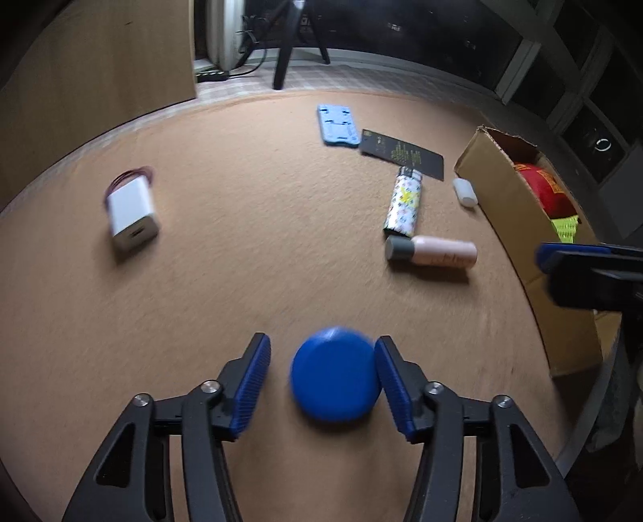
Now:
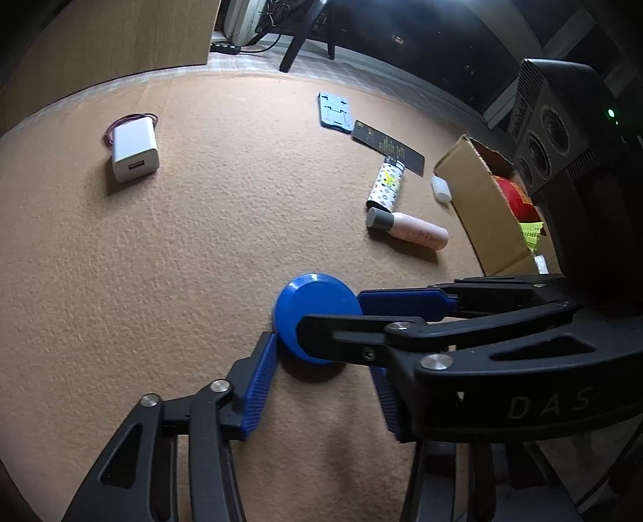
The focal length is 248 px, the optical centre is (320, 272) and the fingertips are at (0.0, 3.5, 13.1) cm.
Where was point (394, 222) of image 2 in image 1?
[415, 249]
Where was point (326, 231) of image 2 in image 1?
[342, 274]
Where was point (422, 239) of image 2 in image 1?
[448, 262]
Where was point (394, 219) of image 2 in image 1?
[415, 246]
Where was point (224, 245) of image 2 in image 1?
[237, 307]
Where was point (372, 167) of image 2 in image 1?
[387, 183]
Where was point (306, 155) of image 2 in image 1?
[311, 186]
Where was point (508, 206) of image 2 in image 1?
[538, 204]
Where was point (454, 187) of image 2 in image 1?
[479, 188]
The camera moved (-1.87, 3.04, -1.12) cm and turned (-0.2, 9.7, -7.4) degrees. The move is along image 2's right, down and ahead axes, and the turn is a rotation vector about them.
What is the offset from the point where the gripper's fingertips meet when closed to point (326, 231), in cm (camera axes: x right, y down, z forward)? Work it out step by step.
Same point in image 1: (342, 274)
Lens distortion: small
Without the rotation = (342, 274) rotated by (0.2, -9.7, 7.4) degrees = (300, 273)
Shift in y = 273 - 231 = 42 px
Pixels from centre = 273 - 272 = 1 px
Depth = (focal length × move down - pixels from centre × move ahead) / shift = (248 × 3.04 - 1 × (-1.12)) / 42 = (753.92 - (-1.12)) / 42 = 755.04 / 42 = 18.0 cm
Right of the camera = (x - centre x) × depth / focal length = (326 - 320) × 18.0 / 248 = 0.4 cm
Down from the camera = (y - centre y) × depth / focal length = (231 - 272) × 18.0 / 248 = -3.0 cm
Offset = (right, down, depth) - fingertips = (0.4, -3.0, 18.0) - (0.0, 3.5, 13.1) = (0.4, -6.5, 4.9) cm
Between the fingers? no
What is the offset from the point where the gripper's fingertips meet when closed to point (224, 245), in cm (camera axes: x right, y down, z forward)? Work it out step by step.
Same point in image 1: (237, 307)
Lens distortion: small
Without the rotation = (237, 307) rotated by (0.2, -9.7, 7.4) degrees = (183, 294)
Shift in y = 294 - 245 = 49 px
Pixels from centre = 294 - 272 = 22 px
Depth = (focal length × move down - pixels from centre × move ahead) / shift = (248 × 3.04 - 22 × (-1.12)) / 49 = (753.92 - (-24.64)) / 49 = 778.56 / 49 = 15.9 cm
Right of the camera ≈ -6.5 cm
Down from the camera ≈ -1.8 cm
Offset = (right, down, depth) - fingertips = (-6.5, -1.8, 15.9) - (0.0, 3.5, 13.1) = (-6.5, -5.3, 2.8) cm
Between the fingers? no
